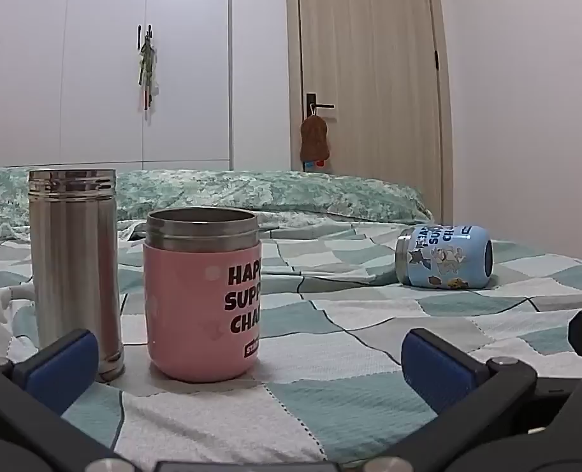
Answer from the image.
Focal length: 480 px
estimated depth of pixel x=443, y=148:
8.3 feet
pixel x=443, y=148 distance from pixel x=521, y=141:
1.9 feet
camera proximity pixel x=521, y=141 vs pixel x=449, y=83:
Pixel x=521, y=141
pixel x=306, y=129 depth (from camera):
7.7 feet
